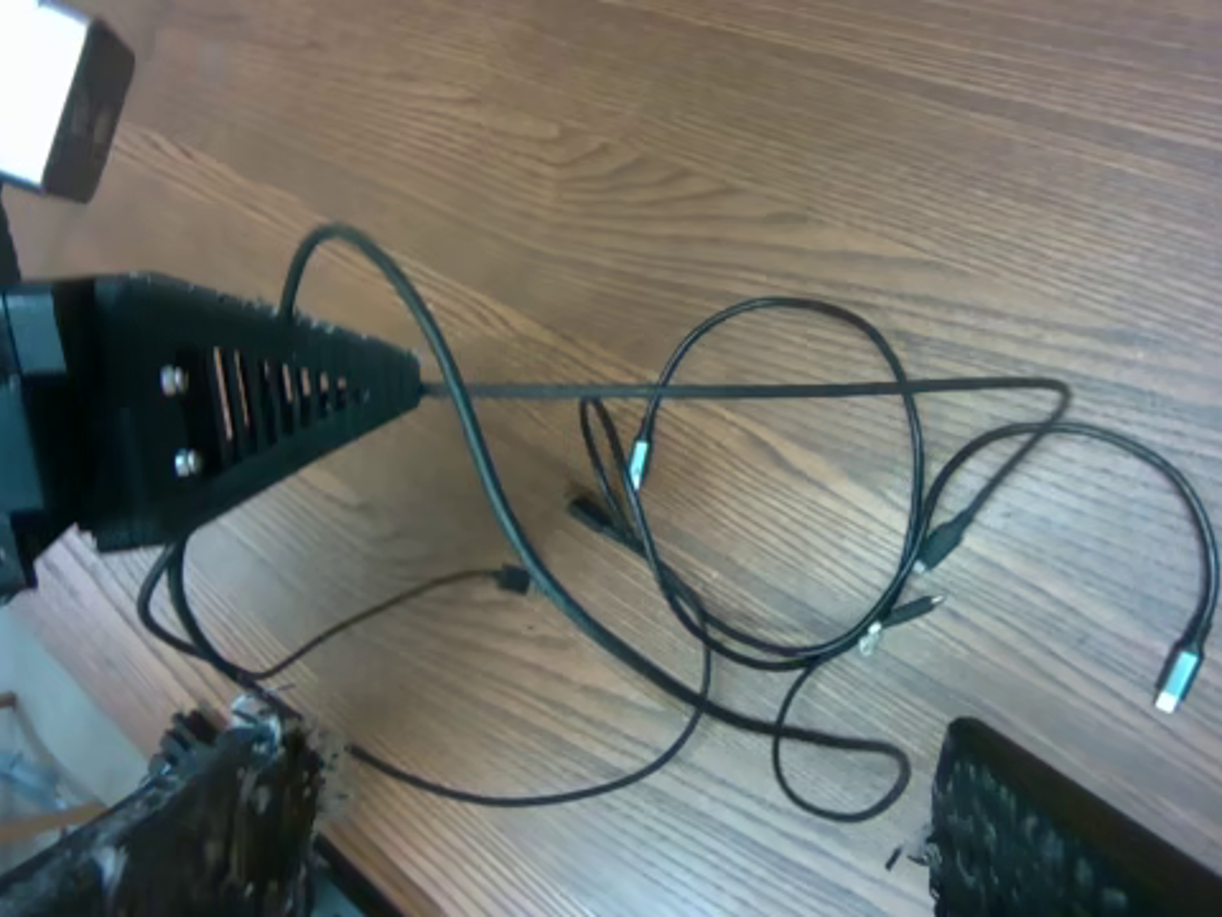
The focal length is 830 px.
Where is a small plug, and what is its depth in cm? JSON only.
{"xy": [1185, 661], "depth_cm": 36.2}
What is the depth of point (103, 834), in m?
0.064
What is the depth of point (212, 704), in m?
0.602
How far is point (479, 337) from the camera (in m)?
0.550
